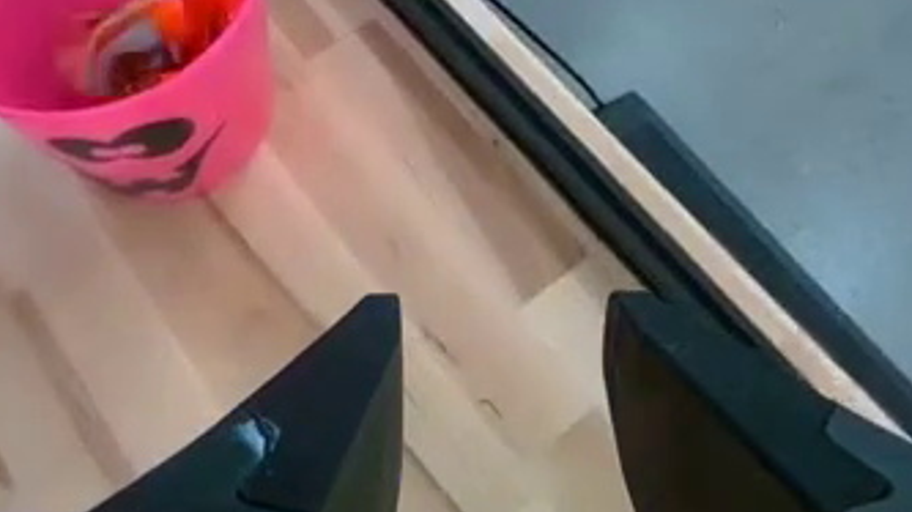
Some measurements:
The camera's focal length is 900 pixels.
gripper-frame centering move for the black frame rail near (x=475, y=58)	right 0.2 in and down 1.6 in
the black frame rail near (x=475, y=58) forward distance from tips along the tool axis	13.8 in
